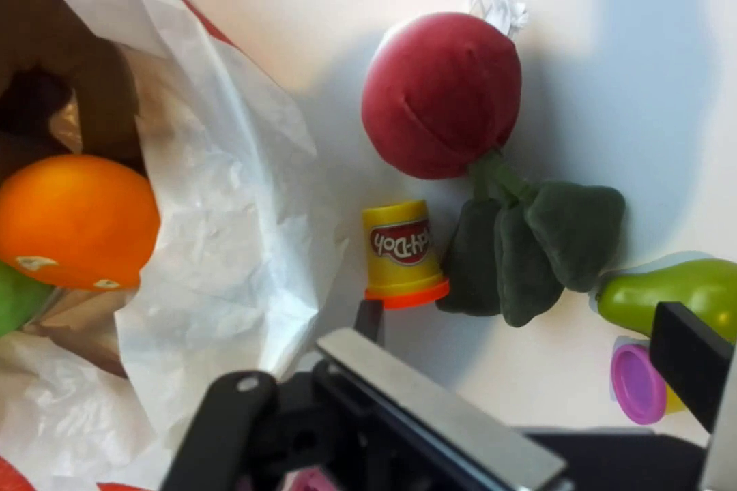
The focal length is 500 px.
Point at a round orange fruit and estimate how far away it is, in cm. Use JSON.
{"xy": [74, 218], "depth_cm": 23.0}
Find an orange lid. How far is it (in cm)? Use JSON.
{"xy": [409, 297], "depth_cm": 27.5}
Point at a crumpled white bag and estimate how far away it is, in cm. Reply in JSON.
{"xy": [222, 232], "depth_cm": 24.4}
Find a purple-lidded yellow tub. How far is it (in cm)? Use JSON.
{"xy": [639, 383], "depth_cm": 33.0}
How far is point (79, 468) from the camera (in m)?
0.264
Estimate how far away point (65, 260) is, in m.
0.236
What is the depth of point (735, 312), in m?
0.285
